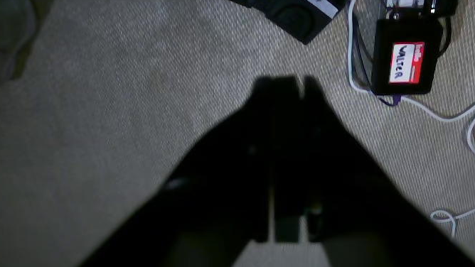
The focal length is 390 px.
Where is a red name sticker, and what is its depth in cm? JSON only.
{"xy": [407, 62], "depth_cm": 69.5}
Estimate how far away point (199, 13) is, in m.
0.72
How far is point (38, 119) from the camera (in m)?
0.86
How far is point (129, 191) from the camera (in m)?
0.98
